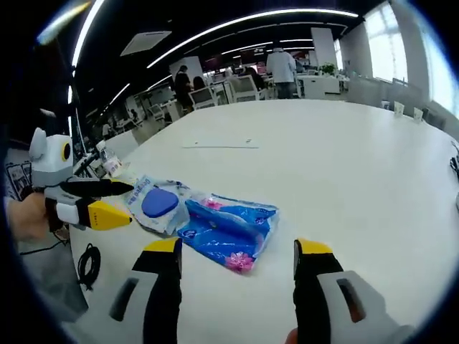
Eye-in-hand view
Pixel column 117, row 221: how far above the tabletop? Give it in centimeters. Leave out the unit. 11.5
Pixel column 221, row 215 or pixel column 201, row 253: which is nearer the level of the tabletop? pixel column 201, row 253
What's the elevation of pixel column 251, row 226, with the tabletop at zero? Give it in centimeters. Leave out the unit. 3.0
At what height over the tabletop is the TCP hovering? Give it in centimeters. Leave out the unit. 7.1
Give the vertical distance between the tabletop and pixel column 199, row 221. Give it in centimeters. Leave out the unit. 1.6
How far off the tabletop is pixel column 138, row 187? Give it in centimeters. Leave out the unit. 2.4
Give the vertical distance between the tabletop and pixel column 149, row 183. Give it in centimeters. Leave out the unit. 1.6
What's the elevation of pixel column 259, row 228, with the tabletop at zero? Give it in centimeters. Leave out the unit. 3.1
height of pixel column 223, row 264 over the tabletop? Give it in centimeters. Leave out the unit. 0.0
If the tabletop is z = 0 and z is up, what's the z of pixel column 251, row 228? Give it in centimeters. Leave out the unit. 2.8
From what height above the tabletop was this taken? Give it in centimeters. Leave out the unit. 19.2
